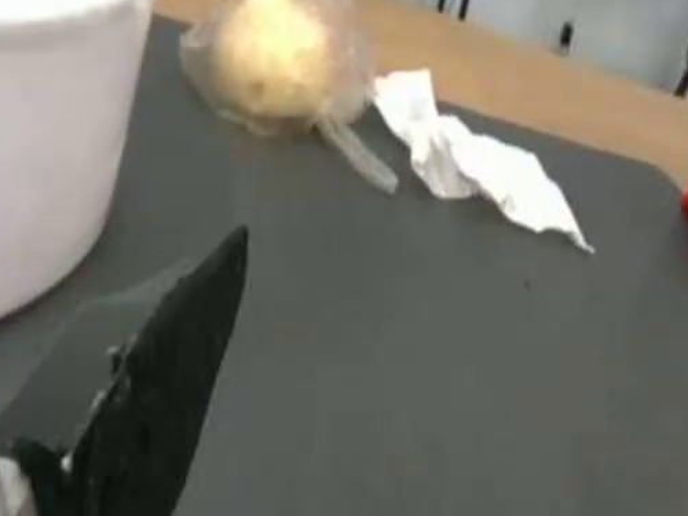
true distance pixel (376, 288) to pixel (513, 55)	49 centimeters
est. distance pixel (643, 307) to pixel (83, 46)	31 centimeters
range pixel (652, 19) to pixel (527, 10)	70 centimeters
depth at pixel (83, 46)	21 centimeters
